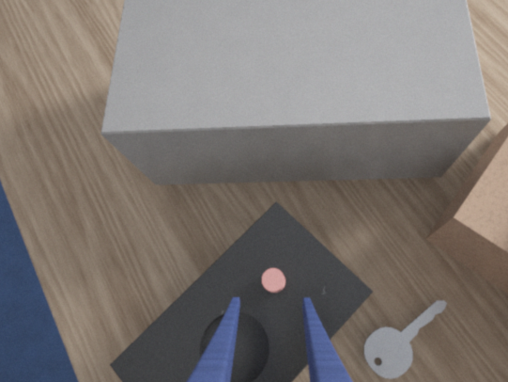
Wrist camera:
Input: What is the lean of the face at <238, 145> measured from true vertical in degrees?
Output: 0
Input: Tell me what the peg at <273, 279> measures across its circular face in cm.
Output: 1.0
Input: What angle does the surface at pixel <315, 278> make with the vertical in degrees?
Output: 90
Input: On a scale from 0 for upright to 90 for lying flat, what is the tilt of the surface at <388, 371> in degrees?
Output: 90
